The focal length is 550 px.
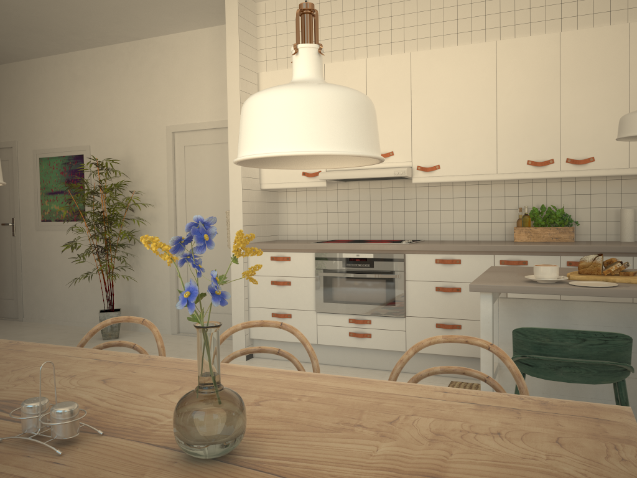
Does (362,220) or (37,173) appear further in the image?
(37,173)

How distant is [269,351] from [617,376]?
116 centimetres

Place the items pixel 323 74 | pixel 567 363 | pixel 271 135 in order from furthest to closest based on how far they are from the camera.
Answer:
pixel 323 74 → pixel 567 363 → pixel 271 135

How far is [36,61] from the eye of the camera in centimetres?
600

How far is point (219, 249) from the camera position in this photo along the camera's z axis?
5.20 meters

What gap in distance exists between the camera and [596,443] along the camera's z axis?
913 millimetres

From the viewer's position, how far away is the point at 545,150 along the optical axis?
12.1 ft

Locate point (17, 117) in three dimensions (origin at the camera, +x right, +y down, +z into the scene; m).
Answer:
(-3.35, -1.30, 6.15)

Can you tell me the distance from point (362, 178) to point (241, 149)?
3.34 metres

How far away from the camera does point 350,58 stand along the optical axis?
4.23 m

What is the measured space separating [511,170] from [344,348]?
1.76m

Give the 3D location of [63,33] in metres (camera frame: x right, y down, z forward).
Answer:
(-2.41, -1.90, 5.22)

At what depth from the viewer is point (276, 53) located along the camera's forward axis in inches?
176

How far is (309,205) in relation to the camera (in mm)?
4774

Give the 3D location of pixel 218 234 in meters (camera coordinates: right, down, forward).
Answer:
(-0.94, 0.00, 5.20)

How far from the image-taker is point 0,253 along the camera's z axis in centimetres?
640

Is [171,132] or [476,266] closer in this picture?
[476,266]

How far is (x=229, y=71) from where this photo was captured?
433 cm

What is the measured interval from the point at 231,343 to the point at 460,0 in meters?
3.37

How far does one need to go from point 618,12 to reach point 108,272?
15.4 ft

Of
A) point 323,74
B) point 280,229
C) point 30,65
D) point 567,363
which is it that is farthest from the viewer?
point 30,65

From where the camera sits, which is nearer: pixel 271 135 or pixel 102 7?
pixel 271 135

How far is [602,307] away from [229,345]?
334 cm
